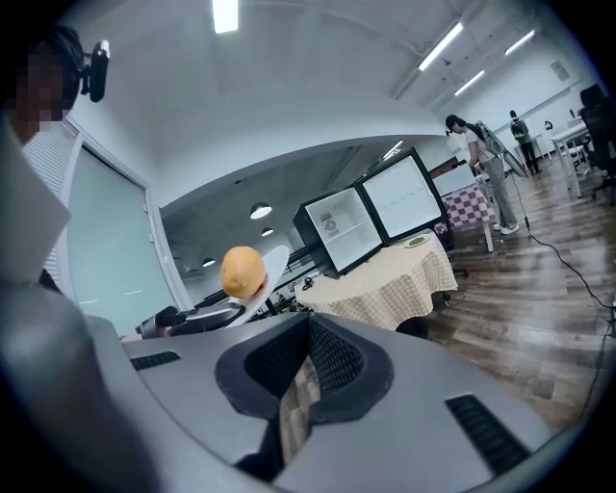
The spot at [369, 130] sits 209 cm from the camera.
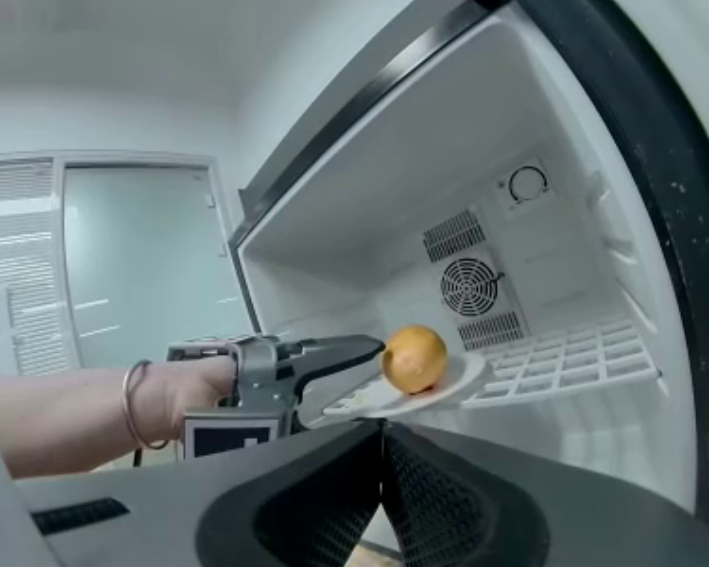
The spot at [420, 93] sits 18 cm from the camera.
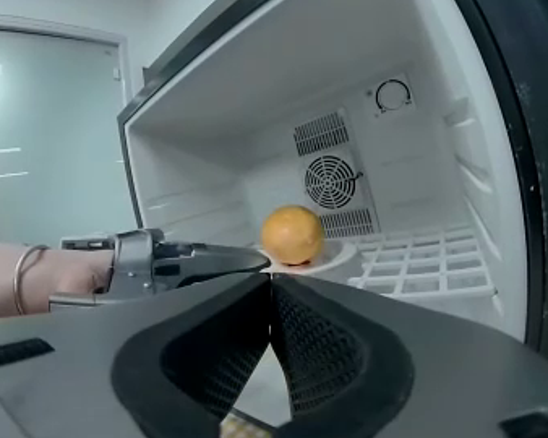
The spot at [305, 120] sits 37 cm from the camera.
